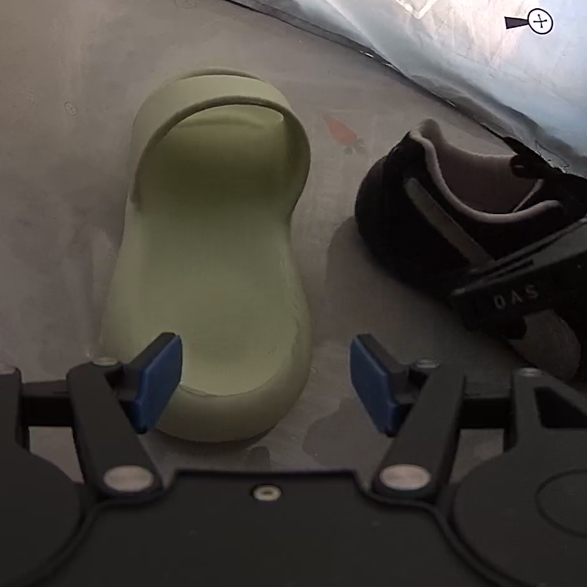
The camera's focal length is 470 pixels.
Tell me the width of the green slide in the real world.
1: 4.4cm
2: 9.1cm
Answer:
2: 9.1cm
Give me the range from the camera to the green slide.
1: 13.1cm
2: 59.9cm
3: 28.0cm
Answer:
3: 28.0cm
